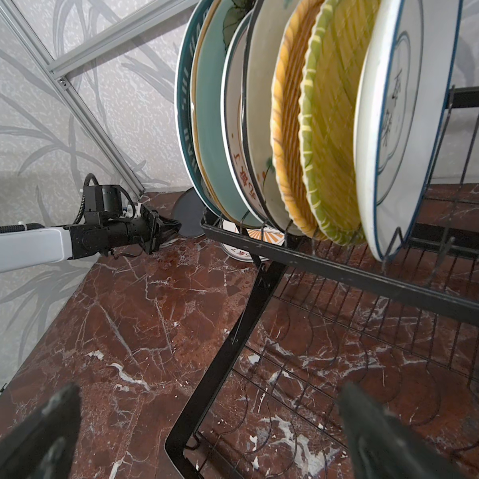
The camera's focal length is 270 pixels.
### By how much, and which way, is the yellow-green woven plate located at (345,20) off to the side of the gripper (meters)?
0.093 m to the right

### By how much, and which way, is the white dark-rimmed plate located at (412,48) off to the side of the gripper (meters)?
0.155 m to the right

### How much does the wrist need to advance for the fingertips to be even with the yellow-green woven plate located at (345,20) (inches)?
Around 6.0 in

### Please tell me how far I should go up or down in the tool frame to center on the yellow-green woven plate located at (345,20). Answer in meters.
0.128 m up

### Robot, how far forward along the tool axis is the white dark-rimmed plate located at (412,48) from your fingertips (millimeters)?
Around 174 mm

